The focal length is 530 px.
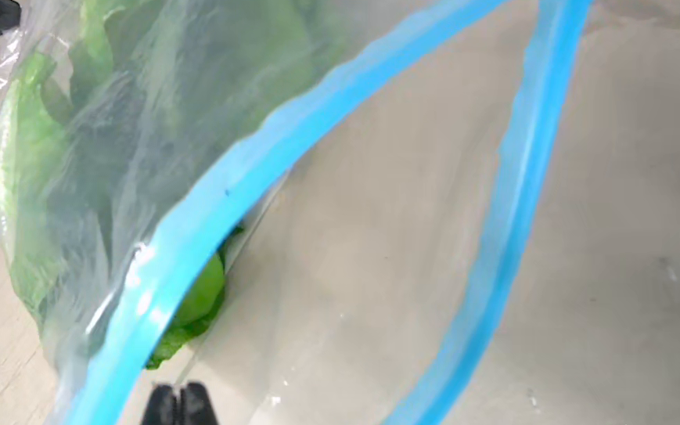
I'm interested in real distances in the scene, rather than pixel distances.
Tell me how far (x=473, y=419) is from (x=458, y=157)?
8.6cm

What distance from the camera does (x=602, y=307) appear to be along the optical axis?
0.660 ft

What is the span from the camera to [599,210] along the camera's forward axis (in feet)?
0.68

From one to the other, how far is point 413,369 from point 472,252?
0.04m

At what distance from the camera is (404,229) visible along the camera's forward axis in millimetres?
232

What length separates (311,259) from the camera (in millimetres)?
247

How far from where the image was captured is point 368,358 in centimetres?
22.7

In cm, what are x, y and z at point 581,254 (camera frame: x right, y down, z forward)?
(7.3, 1.0, 20.7)

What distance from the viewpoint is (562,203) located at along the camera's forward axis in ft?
0.69

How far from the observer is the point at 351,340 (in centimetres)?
23.2

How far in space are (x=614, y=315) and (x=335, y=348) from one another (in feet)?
0.30

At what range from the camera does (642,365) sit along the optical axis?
19.5 centimetres

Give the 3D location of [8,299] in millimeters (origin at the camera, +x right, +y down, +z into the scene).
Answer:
(-236, 63, 346)

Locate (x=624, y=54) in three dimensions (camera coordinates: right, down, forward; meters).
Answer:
(0.093, -0.053, 0.213)

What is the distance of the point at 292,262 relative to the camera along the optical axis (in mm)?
252
